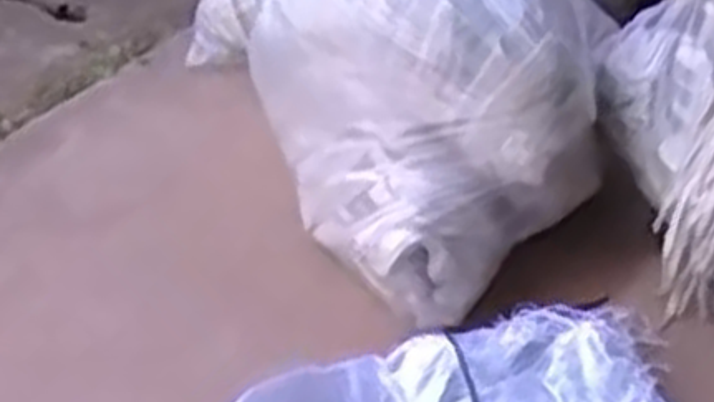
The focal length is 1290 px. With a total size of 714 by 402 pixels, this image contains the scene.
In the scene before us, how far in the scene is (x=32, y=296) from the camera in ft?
4.262

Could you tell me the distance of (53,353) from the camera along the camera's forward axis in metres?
1.231

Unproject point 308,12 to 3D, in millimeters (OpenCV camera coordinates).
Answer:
(-52, -205, 1409)

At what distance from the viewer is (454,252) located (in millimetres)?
1215

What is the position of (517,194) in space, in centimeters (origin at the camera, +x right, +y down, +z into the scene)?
(15.3, -0.6, 122.1)

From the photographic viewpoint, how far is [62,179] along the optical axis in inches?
59.04

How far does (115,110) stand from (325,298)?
18.06 inches

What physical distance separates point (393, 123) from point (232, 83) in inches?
17.41

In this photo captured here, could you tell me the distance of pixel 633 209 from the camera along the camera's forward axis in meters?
1.337

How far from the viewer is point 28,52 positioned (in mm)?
1856

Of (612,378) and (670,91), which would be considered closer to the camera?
(612,378)

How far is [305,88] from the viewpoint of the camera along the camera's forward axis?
1368 mm

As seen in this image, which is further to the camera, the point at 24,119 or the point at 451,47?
the point at 24,119

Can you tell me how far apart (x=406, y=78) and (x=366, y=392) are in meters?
0.322

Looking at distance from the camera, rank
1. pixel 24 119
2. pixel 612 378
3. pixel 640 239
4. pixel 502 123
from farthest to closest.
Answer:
1. pixel 24 119
2. pixel 640 239
3. pixel 502 123
4. pixel 612 378

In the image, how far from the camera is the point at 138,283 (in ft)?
4.367

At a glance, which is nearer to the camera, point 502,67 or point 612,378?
point 612,378

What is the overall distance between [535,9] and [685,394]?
15.39 inches

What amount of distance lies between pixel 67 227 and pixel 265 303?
23.8cm

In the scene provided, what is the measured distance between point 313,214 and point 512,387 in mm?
340

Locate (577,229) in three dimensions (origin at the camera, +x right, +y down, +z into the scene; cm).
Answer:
(23.3, 3.0, 134.9)

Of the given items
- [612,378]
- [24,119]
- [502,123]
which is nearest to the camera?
[612,378]

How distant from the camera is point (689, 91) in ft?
4.034
